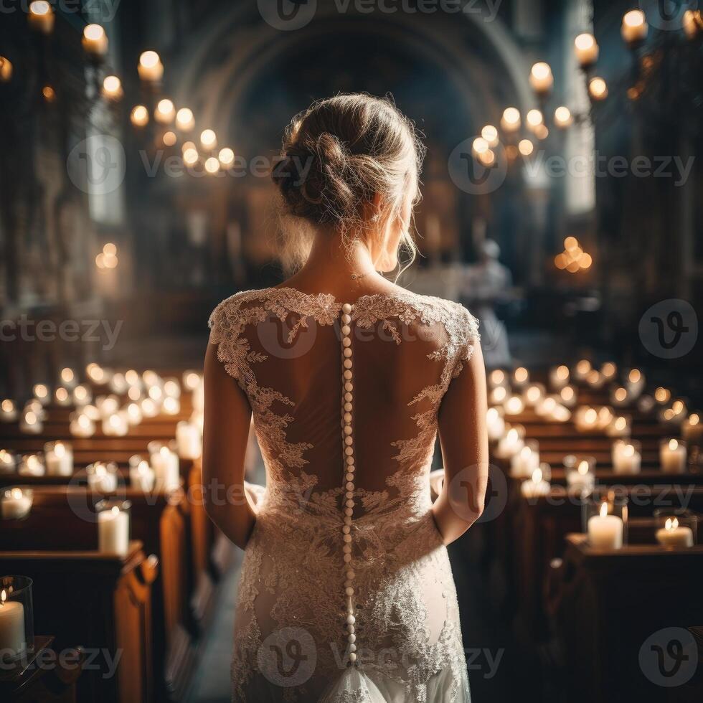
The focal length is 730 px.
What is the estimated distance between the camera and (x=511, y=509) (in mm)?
3967

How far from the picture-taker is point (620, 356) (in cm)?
1018

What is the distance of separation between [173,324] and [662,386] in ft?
36.5

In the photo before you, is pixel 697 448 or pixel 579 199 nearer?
pixel 697 448

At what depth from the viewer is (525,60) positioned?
50.8ft

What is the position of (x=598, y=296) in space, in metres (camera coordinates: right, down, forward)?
(4.12, -0.92, 12.10)

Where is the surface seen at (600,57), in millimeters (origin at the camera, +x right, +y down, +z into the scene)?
(4250, -5035, 12406)

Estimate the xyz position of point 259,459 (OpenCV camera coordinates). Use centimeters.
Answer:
(-97, 114, 764)

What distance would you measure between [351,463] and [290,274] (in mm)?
521

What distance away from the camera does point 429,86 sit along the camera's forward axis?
1722 centimetres

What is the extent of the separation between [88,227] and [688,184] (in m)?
9.14

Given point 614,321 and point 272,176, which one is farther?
point 614,321

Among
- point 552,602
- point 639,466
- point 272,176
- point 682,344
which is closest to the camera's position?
point 272,176

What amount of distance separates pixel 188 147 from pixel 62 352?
3923mm

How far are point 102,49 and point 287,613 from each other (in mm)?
4432

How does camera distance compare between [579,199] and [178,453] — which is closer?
[178,453]

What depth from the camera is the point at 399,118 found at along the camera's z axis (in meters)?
1.64

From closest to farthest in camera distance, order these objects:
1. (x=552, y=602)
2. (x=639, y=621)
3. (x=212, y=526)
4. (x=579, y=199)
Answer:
1. (x=639, y=621)
2. (x=552, y=602)
3. (x=212, y=526)
4. (x=579, y=199)

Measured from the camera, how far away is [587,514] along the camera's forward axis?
2711 millimetres

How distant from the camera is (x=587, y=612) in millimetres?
2729

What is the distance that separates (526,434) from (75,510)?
2.88 metres

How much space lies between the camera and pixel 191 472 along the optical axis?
3.97m

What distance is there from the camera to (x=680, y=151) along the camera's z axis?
8.83 meters
